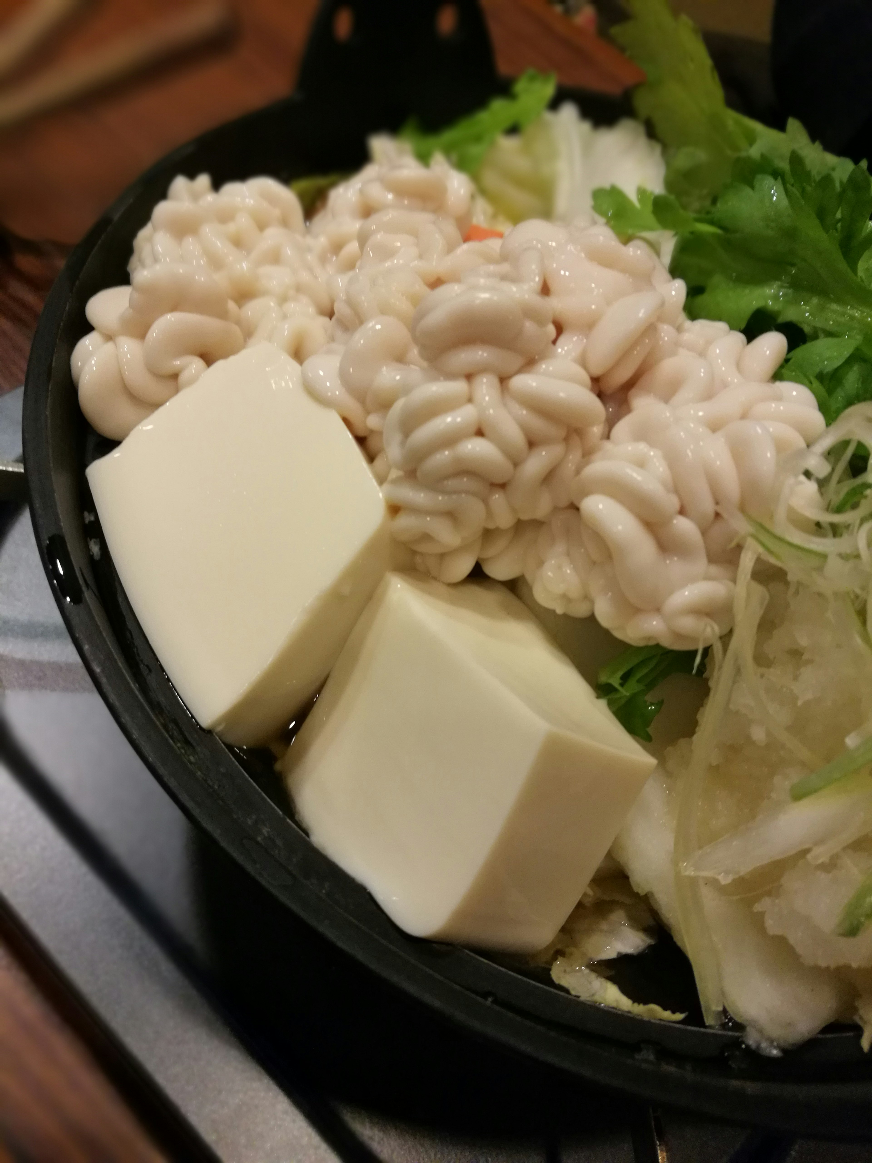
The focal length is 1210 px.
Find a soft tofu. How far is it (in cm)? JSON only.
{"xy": [244, 540], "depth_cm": 20.5}
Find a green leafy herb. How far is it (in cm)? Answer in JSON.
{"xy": [484, 123], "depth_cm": 31.7}
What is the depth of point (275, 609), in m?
0.201
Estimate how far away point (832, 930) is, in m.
0.189
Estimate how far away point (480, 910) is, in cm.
19.2
